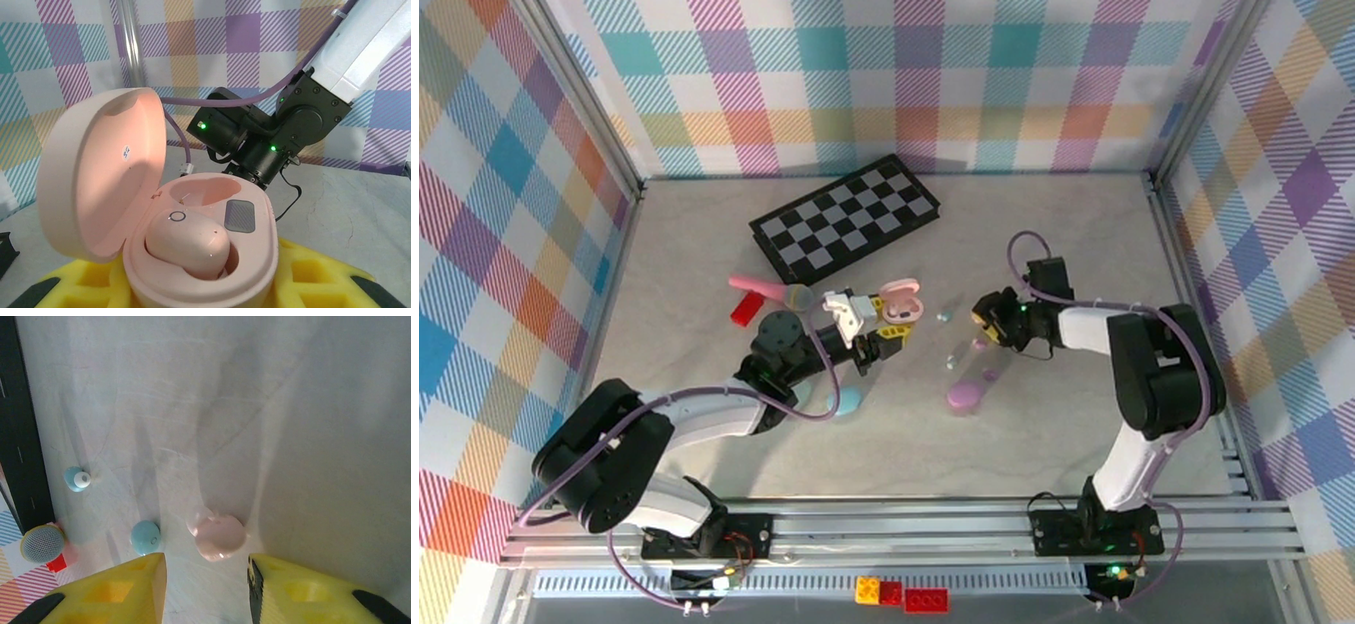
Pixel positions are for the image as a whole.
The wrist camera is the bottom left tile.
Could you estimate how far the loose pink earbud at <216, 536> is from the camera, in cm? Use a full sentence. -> The loose pink earbud at <216, 536> appears at a camera distance of 9.4 cm.
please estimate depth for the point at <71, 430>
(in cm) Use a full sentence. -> Looking through the camera, the point at <71, 430> is about 19.9 cm away.
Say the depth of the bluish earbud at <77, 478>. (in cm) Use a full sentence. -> The range from the camera to the bluish earbud at <77, 478> is 19.4 cm.
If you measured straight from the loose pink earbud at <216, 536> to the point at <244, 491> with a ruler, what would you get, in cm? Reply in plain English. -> Straight-line distance, the loose pink earbud at <216, 536> to the point at <244, 491>: 2.0 cm.
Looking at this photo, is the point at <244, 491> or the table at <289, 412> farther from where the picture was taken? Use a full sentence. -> Between the table at <289, 412> and the point at <244, 491>, the one that lies farther from the camera is the point at <244, 491>.
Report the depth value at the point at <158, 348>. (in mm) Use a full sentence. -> The camera sees the point at <158, 348> at a depth of 98 mm.
